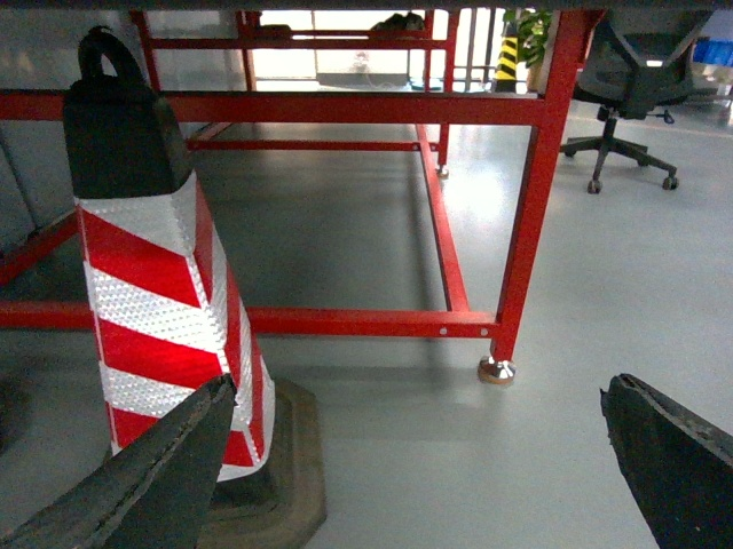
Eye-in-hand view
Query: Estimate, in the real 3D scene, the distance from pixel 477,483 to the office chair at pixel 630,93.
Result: 171.9 cm
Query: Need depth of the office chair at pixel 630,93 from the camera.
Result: 180.2 cm
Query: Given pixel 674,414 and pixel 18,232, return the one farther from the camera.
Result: Pixel 18,232
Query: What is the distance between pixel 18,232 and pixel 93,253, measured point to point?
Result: 110.2 cm
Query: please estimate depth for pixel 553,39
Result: 61.9 cm
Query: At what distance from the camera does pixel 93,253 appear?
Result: 50.2 cm
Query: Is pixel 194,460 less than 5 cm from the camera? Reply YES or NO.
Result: NO
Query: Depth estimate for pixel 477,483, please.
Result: 77.4 cm
